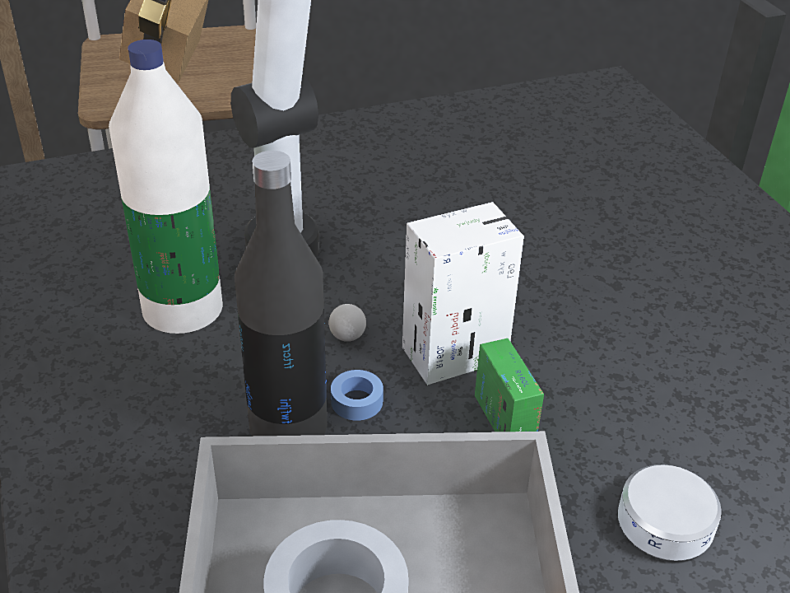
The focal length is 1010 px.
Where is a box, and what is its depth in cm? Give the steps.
Pixel: (458, 288)
Endpoints: (459, 375), (466, 208)
Span in the image = √((466 - 459)² + (375 - 208)²) = 167 px
Actual span ≈ 17.6 cm
Depth = focal length · actual span / span in the image = 1010 · 17.6 / 167 = 106.4 cm
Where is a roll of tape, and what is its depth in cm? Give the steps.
Pixel: (356, 405)
Endpoints: (331, 395), (382, 395)
Span in the image = 382 - 331 = 51 px
Actual span ≈ 5.0 cm
Depth = focal length · actual span / span in the image = 1010 · 5.0 / 51 = 99.0 cm
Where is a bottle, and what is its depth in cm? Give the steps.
Pixel: (165, 196)
Endpoints: (121, 193), (208, 178)
Span in the image = √((208 - 121)² + (193 - 178)²) = 88 px
Actual span ≈ 8.5 cm
Depth = focal length · actual span / span in the image = 1010 · 8.5 / 88 = 97.6 cm
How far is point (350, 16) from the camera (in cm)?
368.6
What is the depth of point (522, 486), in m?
0.92
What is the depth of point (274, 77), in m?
1.02
